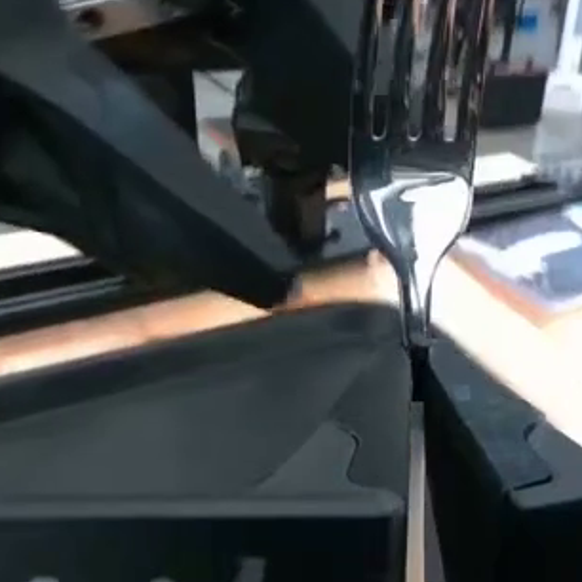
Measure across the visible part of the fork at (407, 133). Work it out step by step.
Real span ~ 2.3 cm
Edges: (352, 127), (473, 141)
Span in the image = sqrt((473 - 352)**2 + (141 - 127)**2) = 122 px
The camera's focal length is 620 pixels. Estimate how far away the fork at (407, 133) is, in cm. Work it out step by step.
Depth = focal length * real span / span in the image = 620 * 2.3 / 122 = 11.7 cm
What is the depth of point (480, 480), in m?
0.067
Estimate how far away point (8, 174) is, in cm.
11.1
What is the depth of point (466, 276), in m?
0.562
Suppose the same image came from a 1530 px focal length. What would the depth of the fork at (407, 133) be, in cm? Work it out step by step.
Depth = focal length * real span / span in the image = 1530 * 2.3 / 122 = 28.8 cm
